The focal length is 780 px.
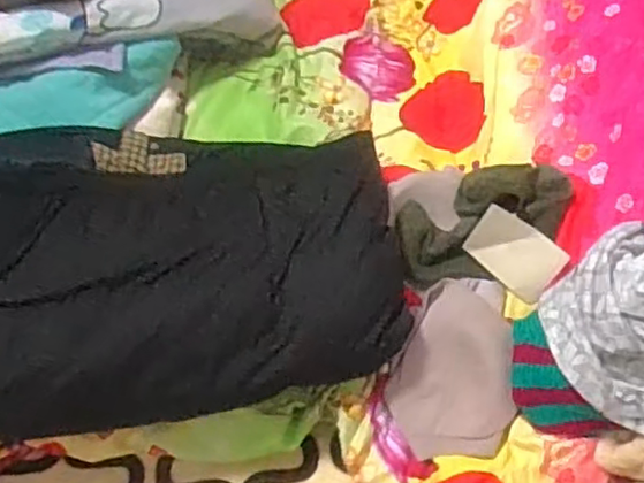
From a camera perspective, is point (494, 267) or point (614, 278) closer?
point (614, 278)

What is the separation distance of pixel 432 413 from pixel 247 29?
63.2 centimetres

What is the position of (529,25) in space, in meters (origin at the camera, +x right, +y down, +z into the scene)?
(0.290, -0.302, 1.063)

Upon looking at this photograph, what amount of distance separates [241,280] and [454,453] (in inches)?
12.31

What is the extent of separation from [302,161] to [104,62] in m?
0.32

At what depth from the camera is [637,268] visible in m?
0.71

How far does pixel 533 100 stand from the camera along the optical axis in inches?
39.41

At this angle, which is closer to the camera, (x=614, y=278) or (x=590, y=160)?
(x=614, y=278)

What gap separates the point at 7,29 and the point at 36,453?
20.56 inches

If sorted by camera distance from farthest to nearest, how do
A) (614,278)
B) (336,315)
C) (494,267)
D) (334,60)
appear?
(334,60)
(494,267)
(336,315)
(614,278)

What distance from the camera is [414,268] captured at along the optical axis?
93.8 cm

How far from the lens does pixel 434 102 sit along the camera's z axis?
3.660 ft

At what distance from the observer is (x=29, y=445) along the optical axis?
97.9 cm

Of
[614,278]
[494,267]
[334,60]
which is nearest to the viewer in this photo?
[614,278]

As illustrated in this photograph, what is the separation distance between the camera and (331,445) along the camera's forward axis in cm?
90.9

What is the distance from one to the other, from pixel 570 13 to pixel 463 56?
0.575 ft

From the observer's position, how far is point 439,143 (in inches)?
42.83

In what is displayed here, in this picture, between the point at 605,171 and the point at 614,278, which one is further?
the point at 605,171

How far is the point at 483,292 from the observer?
3.016 ft

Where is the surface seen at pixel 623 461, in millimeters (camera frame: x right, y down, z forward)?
(321, 235, 802)

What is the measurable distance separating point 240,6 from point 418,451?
693mm

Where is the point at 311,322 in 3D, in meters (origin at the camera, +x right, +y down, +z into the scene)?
(-0.010, 0.086, 0.826)

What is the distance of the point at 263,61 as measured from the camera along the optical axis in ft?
3.84
